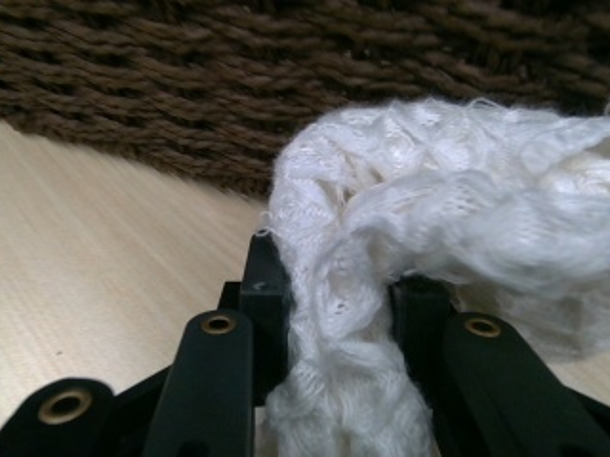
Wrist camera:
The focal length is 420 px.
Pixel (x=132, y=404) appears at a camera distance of 6.2 centimetres.
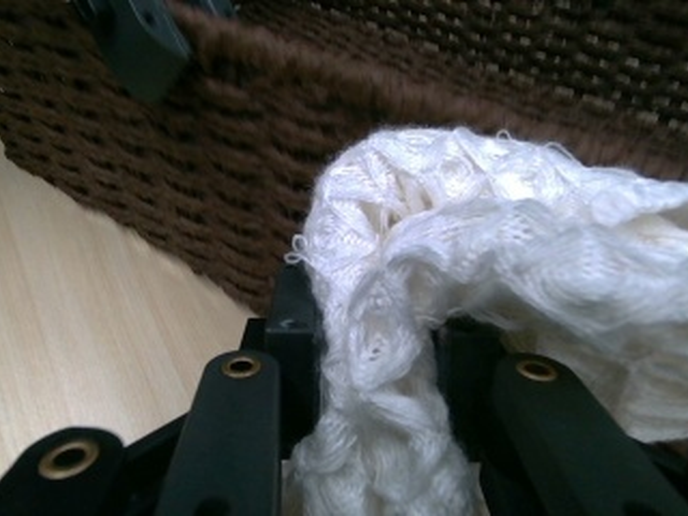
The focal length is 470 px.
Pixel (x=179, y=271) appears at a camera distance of 21.5 centimetres.
